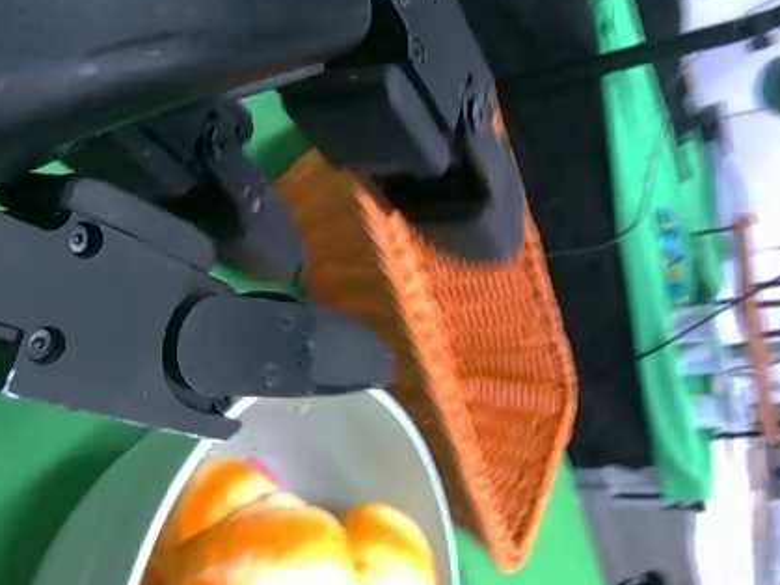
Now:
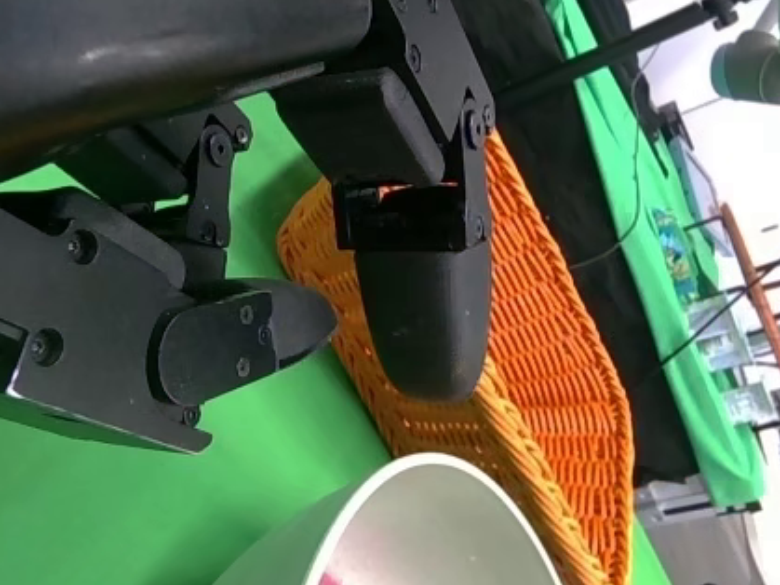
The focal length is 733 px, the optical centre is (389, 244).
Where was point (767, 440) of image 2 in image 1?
[733, 448]
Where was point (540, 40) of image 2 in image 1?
[578, 29]
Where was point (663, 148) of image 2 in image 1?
[695, 150]
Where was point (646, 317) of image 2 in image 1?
[629, 313]
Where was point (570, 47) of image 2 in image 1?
[604, 42]
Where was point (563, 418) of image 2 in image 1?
[508, 392]
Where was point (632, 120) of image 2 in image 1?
[655, 121]
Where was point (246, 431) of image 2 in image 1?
hidden
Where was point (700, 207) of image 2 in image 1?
[721, 214]
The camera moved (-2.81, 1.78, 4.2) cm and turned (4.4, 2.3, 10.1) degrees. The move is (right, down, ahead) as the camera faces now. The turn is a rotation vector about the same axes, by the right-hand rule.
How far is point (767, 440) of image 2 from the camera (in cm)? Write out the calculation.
Same point in image 1: (733, 448)
Lens distortion: small
Without the rotation = (733, 448) rotated by (-4.4, -2.3, -10.1) degrees = (740, 443)
Disparity in x = 740 - 767 = -27 px
Pixels from centre = 740 - 389 = 351 px
Depth = (focal length * move right - pixels from centre * move ahead) / disparity = (733 * (-2.81) - 351 * 4.2) / (-27) = (-2059.73 - 1474.2) / (-27) = -3533.93 / (-27) = 130.9 cm
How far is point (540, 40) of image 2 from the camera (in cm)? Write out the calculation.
Same point in image 1: (578, 29)
Lens distortion: small
Without the rotation = (578, 29) rotated by (-4.4, -2.3, -10.1) degrees = (509, 64)
Disparity in x = 509 - 540 = -31 px
Pixels from centre = 509 - 389 = 120 px
Depth = (focal length * move right - pixels from centre * move ahead) / disparity = (733 * (-2.81) - 120 * 4.2) / (-31) = (-2059.73 - 504) / (-31) = -2563.73 / (-31) = 82.7 cm
